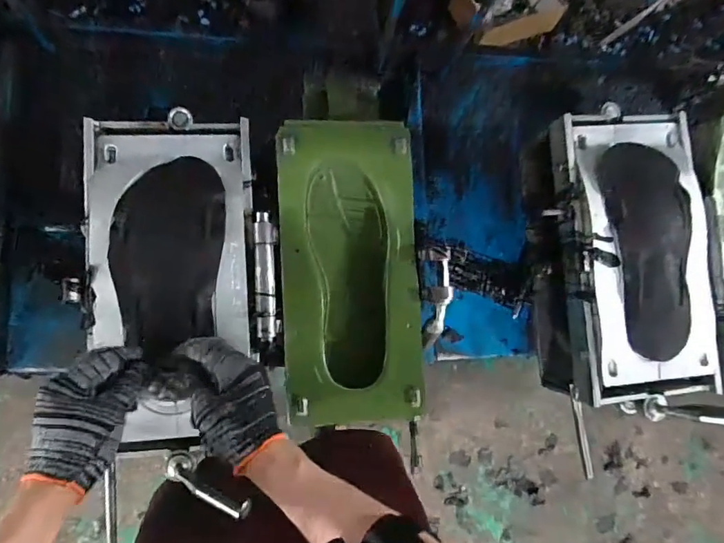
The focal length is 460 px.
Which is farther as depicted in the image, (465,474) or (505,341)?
(465,474)

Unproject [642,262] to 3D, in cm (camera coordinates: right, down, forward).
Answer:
(37.6, -1.2, 63.2)

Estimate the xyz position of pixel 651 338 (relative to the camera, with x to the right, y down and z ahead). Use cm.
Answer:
(38.8, 8.9, 63.2)

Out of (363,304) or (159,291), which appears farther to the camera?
(363,304)

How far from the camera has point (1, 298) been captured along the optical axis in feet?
2.195

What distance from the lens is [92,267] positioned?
0.515 m

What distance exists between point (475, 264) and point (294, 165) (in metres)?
0.381

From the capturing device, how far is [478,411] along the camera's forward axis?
1.541m

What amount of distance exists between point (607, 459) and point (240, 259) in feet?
5.120

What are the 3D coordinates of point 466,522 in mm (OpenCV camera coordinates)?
(339, 816, 1514)

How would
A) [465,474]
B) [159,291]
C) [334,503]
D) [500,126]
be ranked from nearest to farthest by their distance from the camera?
[334,503], [159,291], [500,126], [465,474]

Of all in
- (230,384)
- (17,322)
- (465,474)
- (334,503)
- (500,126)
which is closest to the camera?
(334,503)

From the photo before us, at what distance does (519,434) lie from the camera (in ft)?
5.153

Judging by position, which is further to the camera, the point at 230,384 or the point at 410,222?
the point at 410,222

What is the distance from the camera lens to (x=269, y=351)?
1.776ft

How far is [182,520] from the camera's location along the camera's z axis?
56.4 cm

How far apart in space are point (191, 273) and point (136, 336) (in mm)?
91

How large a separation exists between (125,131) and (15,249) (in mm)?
295

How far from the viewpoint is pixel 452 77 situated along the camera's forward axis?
31.07 inches

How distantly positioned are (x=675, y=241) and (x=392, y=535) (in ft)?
1.789

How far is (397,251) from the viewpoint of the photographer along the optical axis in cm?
59.3

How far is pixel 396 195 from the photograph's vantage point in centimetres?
58.5

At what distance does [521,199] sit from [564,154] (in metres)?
0.146
